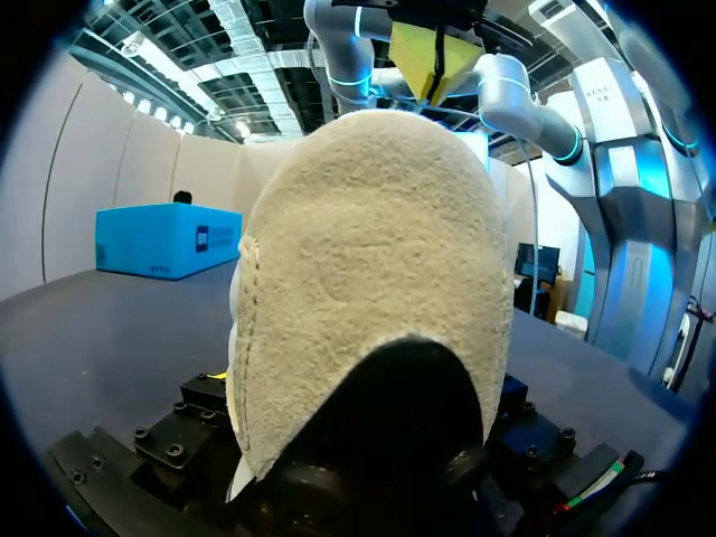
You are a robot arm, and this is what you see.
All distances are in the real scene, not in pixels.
range the spot at pixel 264,94 to the spot at pixel 172,196 = 3.09m.
range the spot at pixel 526,214 to the spot at pixel 248,173 = 3.29m.
range the spot at pixel 525,192 to the spot at pixel 283,319 = 3.14m.
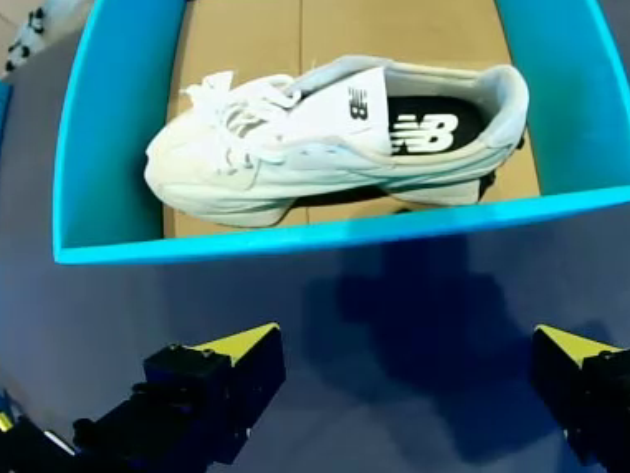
range the spot at pixel 586,43 to the spot at pixel 430,463 = 0.38m.
range the spot at pixel 369,369 to the spot at pixel 232,195 = 0.18m.
range the spot at pixel 394,48 to the spot at pixel 448,85 = 0.11m.
